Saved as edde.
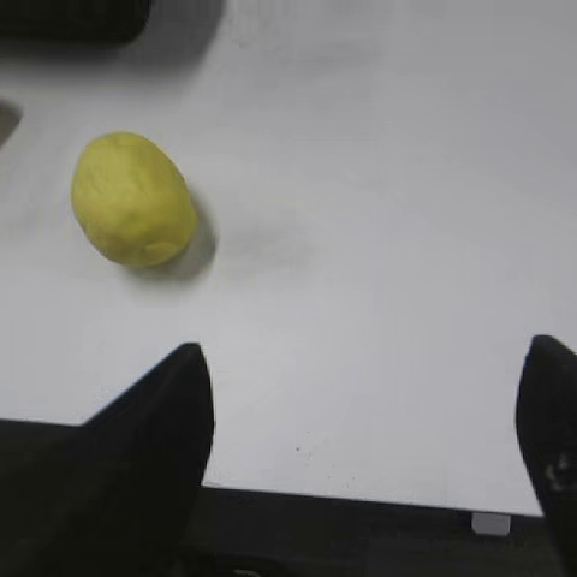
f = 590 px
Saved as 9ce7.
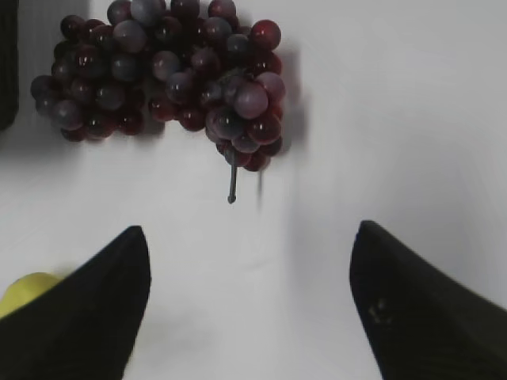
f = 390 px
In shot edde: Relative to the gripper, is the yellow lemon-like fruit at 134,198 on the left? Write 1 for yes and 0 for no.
1
